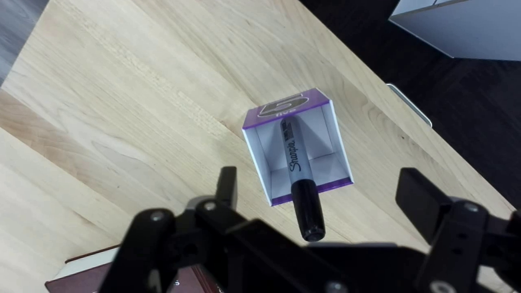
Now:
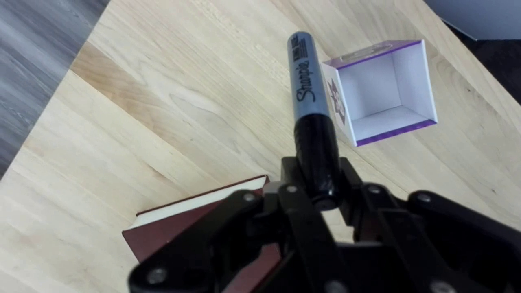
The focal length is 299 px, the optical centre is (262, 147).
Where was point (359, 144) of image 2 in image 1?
[274, 203]
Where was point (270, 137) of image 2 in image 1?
[200, 184]
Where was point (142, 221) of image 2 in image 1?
[67, 272]
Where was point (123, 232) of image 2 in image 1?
[47, 283]
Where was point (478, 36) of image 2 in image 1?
[455, 54]
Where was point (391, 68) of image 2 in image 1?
[320, 116]
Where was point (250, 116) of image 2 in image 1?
[177, 163]
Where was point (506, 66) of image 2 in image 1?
[484, 83]
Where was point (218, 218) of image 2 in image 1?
on the gripper
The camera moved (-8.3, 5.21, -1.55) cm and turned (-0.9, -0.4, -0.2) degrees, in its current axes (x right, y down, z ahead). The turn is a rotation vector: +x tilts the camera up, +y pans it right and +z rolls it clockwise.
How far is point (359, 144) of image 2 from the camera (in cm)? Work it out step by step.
Match in image 1: (274, 203)
Lens distortion: small
Corrected for the turn = (274, 203) rotated by (0.9, 0.4, 0.2) degrees = (276, 198)
Disparity in x = 276 - 359 = -83 px
Pixels from centre = 276 - 262 = 14 px
Depth = (focal length * move right - pixels from centre * move ahead) / disparity = (299 * (-8.3) - 14 * (-1.55)) / (-83) = (-2481.7 - (-21.7)) / (-83) = -2460 / (-83) = 29.6 cm
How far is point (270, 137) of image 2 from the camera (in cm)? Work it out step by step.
Match in image 1: (200, 184)
Lens distortion: small
Corrected for the turn = (200, 184) rotated by (0.9, 0.4, 0.2) degrees = (202, 179)
Disparity in x = 202 - 270 = -68 px
Pixels from centre = 202 - 262 = -60 px
Depth = (focal length * move right - pixels from centre * move ahead) / disparity = (299 * (-8.3) - (-60) * (-1.55)) / (-68) = (-2481.7 - 93) / (-68) = -2574.7 / (-68) = 37.9 cm
